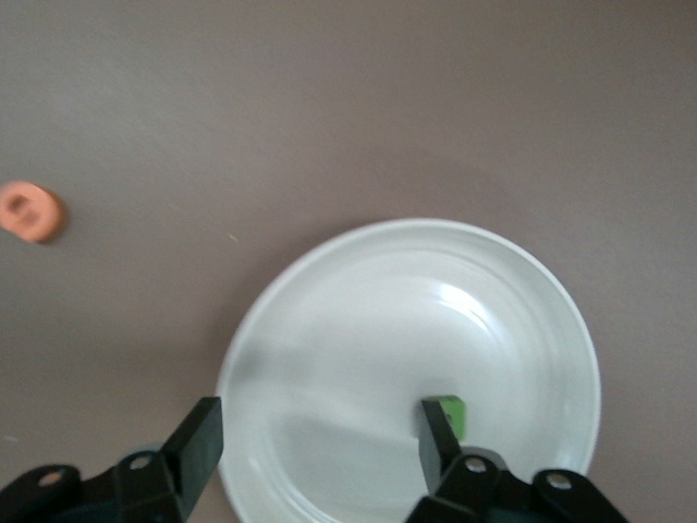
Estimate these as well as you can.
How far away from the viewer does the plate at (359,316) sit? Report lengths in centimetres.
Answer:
22.0 centimeters
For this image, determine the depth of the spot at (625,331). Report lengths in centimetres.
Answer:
25.0 centimeters
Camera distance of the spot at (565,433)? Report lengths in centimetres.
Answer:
22.9 centimeters
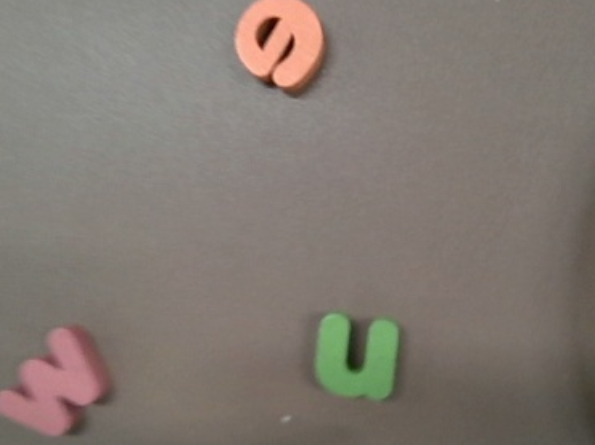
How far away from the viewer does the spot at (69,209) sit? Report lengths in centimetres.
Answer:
20.1 centimeters
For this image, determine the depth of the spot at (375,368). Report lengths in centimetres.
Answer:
18.3 centimeters
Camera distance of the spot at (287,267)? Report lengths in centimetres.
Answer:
19.2 centimeters
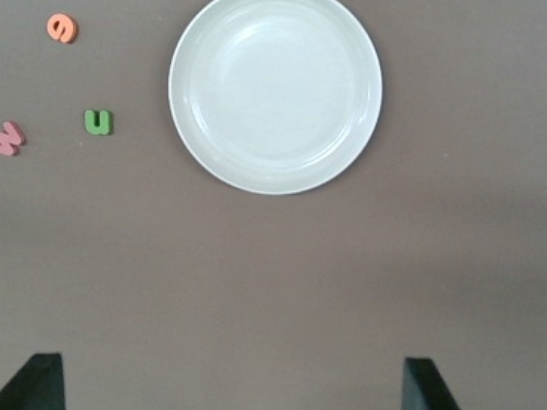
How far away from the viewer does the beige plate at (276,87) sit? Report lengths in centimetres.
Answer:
54.9 centimeters
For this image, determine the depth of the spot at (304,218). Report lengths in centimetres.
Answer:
59.0 centimeters
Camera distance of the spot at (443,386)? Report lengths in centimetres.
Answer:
13.4 centimeters
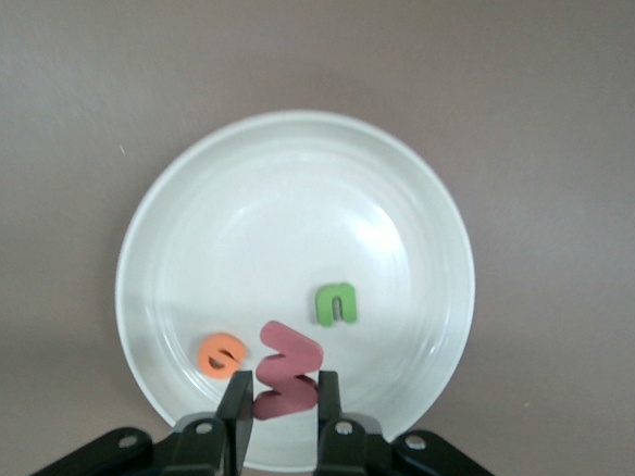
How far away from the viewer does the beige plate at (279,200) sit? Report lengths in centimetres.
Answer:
24.2 centimeters
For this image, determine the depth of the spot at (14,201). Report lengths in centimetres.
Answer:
22.3 centimeters
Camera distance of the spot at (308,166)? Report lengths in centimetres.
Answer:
24.1 centimeters
